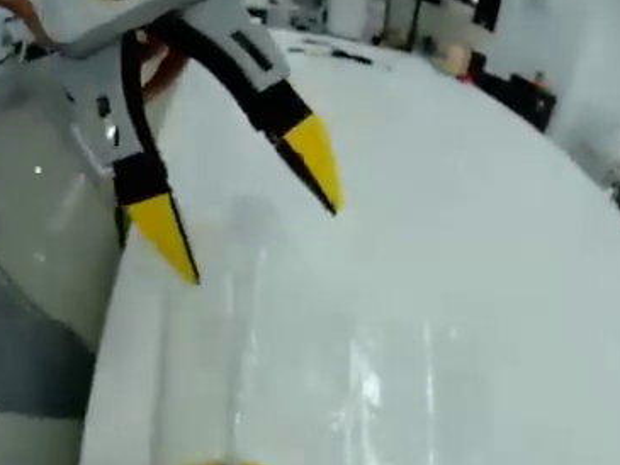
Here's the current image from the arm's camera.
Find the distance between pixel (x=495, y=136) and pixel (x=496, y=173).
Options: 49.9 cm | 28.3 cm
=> 28.3 cm
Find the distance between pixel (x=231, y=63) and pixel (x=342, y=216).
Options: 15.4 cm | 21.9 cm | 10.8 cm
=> 21.9 cm
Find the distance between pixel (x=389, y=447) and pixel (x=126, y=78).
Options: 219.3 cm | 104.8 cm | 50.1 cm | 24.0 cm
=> 24.0 cm
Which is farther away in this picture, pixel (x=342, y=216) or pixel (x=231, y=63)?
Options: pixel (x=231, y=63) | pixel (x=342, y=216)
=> pixel (x=342, y=216)
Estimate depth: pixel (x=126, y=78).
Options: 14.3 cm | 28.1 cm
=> 14.3 cm
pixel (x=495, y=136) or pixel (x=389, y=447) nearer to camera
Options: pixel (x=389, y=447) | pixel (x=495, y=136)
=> pixel (x=389, y=447)
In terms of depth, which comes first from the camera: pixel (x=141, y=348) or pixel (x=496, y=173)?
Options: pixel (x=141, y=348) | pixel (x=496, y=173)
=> pixel (x=141, y=348)
